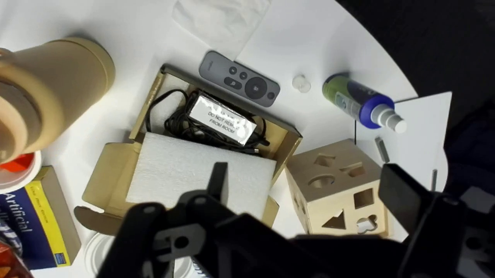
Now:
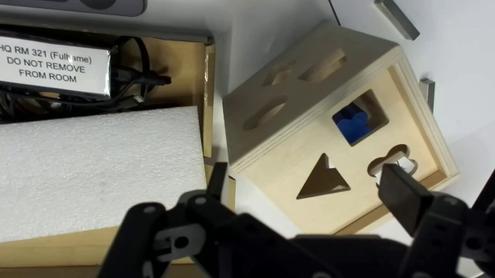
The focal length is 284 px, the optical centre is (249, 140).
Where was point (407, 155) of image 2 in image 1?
[374, 220]
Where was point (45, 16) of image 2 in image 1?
[222, 91]
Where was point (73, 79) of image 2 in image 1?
[232, 131]
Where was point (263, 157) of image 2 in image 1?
[320, 203]
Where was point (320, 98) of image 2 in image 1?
[353, 185]
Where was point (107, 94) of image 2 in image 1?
[243, 144]
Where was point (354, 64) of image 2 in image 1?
[369, 174]
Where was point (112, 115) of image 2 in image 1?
[235, 153]
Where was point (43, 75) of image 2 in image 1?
[220, 125]
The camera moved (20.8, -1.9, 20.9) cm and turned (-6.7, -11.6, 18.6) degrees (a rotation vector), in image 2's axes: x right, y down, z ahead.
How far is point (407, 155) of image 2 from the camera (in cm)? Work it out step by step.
Match in image 1: (374, 220)
Lens distortion: small
With the camera's turn undone = (374, 220) rotated by (6.7, 11.6, -18.6) degrees = (463, 135)
Shift in x = 463 − 407 = 56 px
Pixels from centre = 463 − 249 = 214 px
Depth = (focal length × move right − pixels from centre × move ahead) / shift = (284 × 20.8 − 214 × 20.9) / 56 = (5907.2 − 4472.6) / 56 = 1434.6 / 56 = 25.6 cm
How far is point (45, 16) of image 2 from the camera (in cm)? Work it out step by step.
Match in image 1: (222, 91)
Lens distortion: small
With the camera's turn undone = (222, 91) rotated by (6.7, 11.6, -18.6) degrees = (259, 59)
Shift in x = 259 − 45 = 214 px
Pixels from centre = 259 − 249 = 10 px
Depth = (focal length × move right − pixels from centre × move ahead) / shift = (284 × 20.8 − 10 × 20.9) / 214 = (5907.2 − 209) / 214 = 5698.2 / 214 = 26.6 cm
